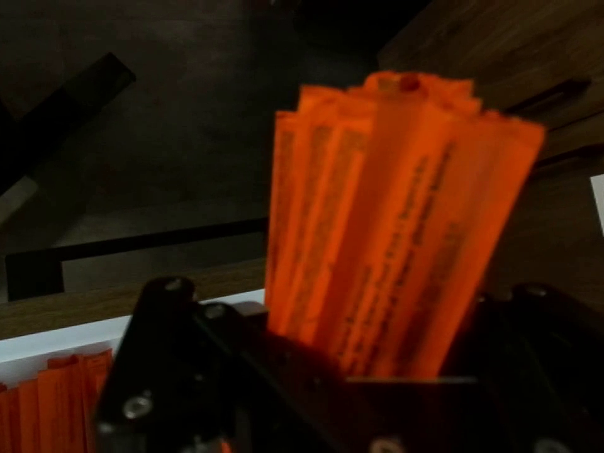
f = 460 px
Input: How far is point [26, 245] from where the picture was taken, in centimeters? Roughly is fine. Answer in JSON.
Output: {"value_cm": 98}
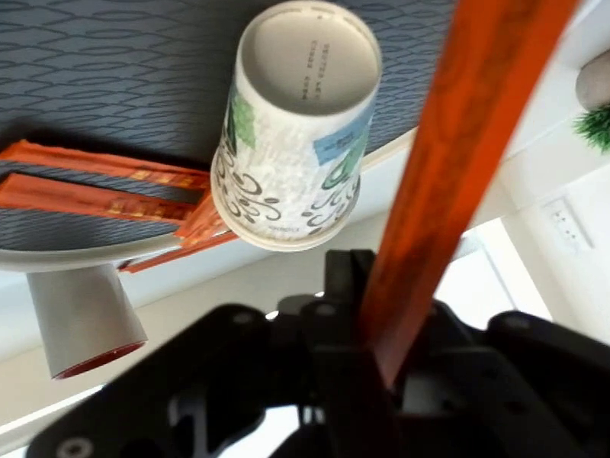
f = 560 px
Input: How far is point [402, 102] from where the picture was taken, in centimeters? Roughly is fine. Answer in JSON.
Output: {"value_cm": 45}
